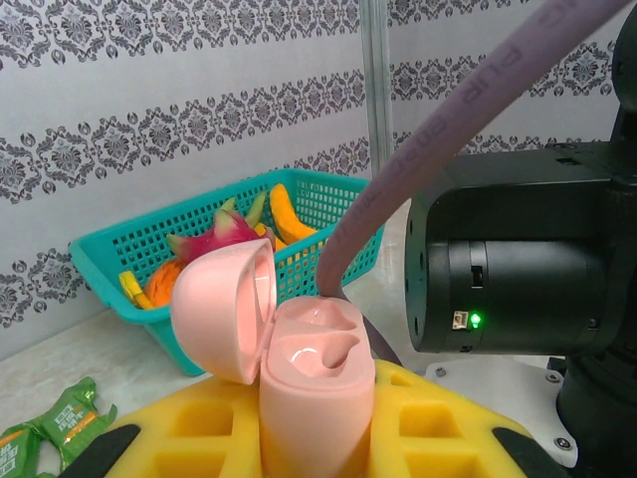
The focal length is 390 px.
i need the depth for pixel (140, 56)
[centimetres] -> 49.4 cm.
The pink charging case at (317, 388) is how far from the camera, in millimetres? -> 59 mm.
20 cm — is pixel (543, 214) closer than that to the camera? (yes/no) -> Yes.
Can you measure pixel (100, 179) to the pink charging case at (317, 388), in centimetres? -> 52.0 cm.
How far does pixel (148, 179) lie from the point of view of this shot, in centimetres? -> 53.5 cm.
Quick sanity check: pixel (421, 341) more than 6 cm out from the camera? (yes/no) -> Yes.
